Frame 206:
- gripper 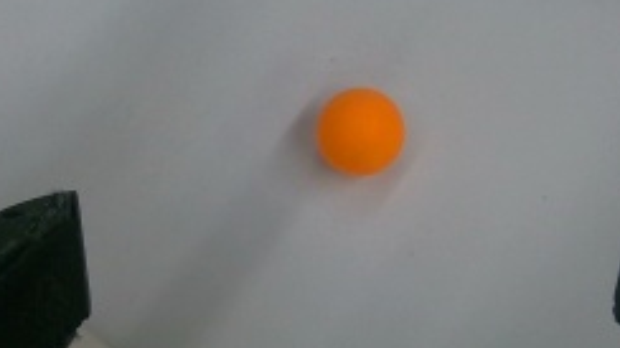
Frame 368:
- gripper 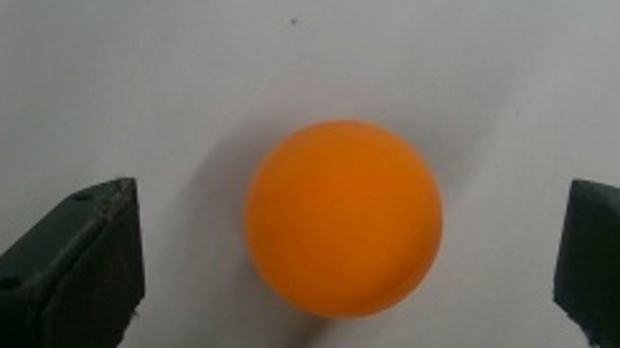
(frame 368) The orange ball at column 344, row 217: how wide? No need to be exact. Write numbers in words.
Four centimetres
